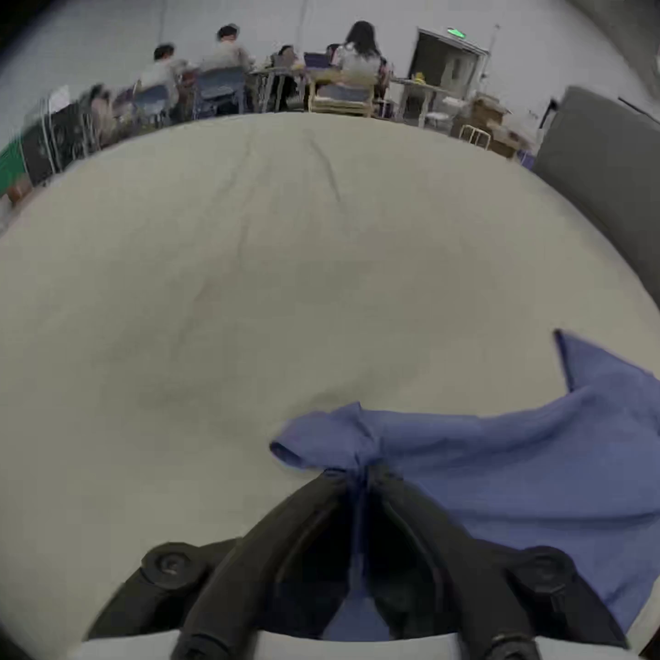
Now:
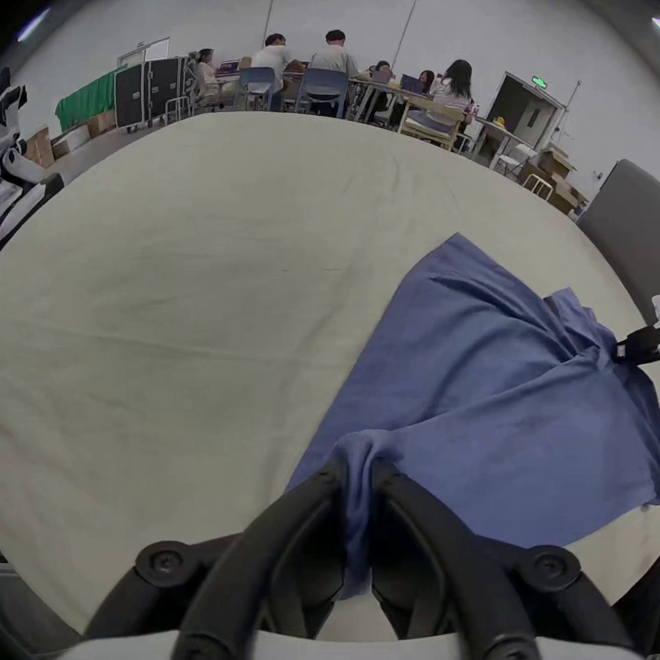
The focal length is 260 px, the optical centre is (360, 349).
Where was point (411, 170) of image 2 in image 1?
[261, 159]
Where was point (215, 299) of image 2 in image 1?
out of view
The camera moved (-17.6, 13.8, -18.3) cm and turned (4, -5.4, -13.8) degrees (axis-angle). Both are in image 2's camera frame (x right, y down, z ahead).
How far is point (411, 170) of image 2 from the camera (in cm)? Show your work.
Match in image 1: (261, 159)
Lens distortion: too large to triangulate
Depth ≈ 53.4 cm
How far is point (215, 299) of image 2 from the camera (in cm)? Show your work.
Match in image 1: out of view, so can't triangulate
Depth ≈ 21.4 cm
